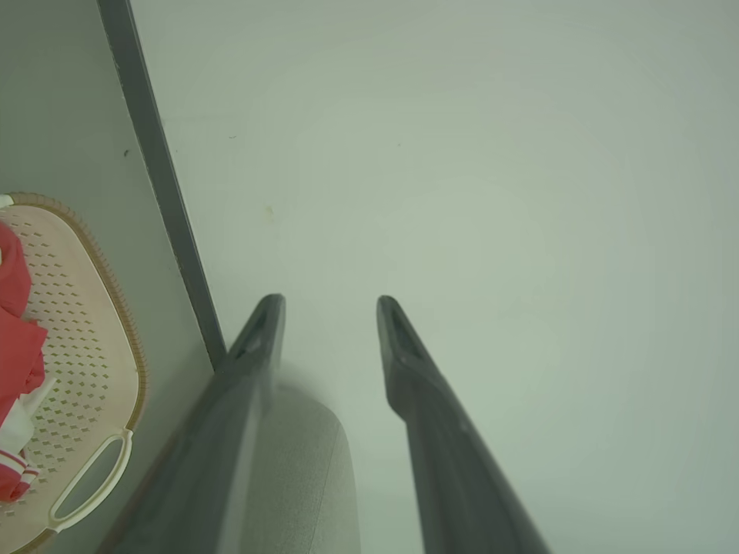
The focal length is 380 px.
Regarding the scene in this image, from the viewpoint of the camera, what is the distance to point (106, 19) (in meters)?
0.490

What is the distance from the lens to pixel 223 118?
549mm

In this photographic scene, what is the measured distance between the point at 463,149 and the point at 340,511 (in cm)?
65.5

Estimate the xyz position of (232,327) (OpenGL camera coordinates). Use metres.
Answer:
(-0.288, -0.107, -0.756)

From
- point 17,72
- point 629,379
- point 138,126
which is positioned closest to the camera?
point 17,72

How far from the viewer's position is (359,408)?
0.821 metres

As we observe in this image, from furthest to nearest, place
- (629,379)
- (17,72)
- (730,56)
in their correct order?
(629,379) → (730,56) → (17,72)

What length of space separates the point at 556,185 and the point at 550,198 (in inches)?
0.69

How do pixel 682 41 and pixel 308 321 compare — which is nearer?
pixel 682 41

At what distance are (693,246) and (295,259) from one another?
1.926 ft

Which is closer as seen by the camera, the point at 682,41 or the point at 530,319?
the point at 682,41

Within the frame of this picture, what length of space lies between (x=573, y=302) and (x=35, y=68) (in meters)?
0.820

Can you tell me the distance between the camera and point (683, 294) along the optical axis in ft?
1.916

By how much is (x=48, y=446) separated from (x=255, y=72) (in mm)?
542

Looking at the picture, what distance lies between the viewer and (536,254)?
59.2 centimetres

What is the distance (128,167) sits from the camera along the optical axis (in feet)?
1.872

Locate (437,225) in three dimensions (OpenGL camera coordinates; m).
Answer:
(0.104, 0.079, -0.593)

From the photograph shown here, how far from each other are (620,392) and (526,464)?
0.264 meters

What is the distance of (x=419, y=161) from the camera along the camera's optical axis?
0.550 meters

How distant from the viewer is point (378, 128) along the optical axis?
533 mm

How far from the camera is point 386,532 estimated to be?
108.3cm

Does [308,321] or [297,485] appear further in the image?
[308,321]

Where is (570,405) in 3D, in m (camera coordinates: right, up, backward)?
(0.374, -0.240, -0.722)
